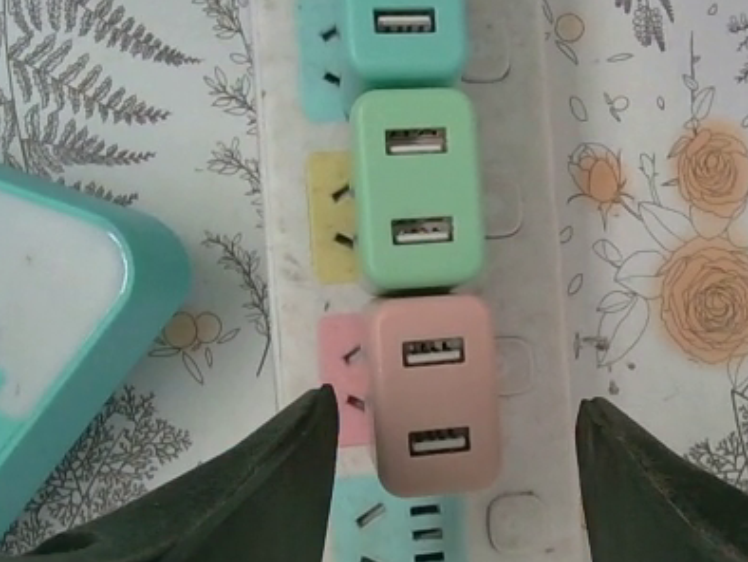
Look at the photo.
- Would the long white plastic power strip @ (523, 111) need to be nudged right or left to be horizontally centred in the image? Answer in JSON.
- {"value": "left"}
- Toward the long white plastic power strip @ (523, 111) in the image: is the pink square plug @ (433, 395) moved up or down? Answer in JSON.
- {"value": "up"}
